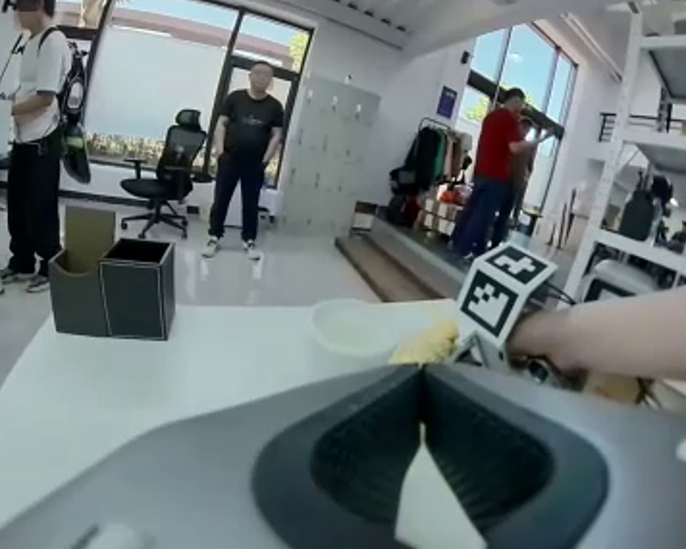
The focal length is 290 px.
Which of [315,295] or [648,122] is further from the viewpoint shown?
[648,122]

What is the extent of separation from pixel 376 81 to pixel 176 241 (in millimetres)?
2945

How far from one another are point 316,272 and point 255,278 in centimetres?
53.2

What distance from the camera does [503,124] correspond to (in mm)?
2017

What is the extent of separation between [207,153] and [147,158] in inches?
29.02

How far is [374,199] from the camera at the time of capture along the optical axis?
3847mm

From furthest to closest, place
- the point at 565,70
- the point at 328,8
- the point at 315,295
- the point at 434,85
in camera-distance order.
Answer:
1. the point at 565,70
2. the point at 434,85
3. the point at 328,8
4. the point at 315,295

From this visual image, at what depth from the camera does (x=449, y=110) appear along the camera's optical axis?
11.794ft

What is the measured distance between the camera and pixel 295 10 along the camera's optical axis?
2590 millimetres

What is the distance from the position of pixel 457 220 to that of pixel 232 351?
2.648 meters

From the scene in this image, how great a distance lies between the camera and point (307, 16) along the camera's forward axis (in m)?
2.662

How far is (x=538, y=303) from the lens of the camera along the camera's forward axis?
0.255m

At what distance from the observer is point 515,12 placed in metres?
1.463

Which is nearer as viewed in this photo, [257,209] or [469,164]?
[257,209]

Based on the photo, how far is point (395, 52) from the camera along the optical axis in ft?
10.089

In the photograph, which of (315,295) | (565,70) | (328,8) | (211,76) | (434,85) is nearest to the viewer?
(315,295)

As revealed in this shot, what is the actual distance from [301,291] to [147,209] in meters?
2.201

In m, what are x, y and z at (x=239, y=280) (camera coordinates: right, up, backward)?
(-0.765, -0.054, -2.203)

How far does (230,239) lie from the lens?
2827 millimetres

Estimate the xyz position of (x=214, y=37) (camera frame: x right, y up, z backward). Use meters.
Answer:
(-1.683, 2.666, -2.736)

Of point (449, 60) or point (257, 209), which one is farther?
point (449, 60)

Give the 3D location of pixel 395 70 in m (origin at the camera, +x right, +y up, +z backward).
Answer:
(0.591, 2.672, -3.182)

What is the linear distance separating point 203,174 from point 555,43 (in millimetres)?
6688
